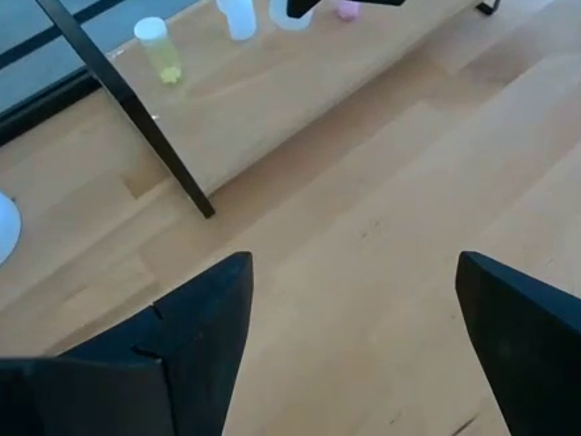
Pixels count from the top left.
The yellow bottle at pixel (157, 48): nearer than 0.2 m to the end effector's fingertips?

No

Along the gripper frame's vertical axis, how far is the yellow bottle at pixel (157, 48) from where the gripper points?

Up by 0.053 m

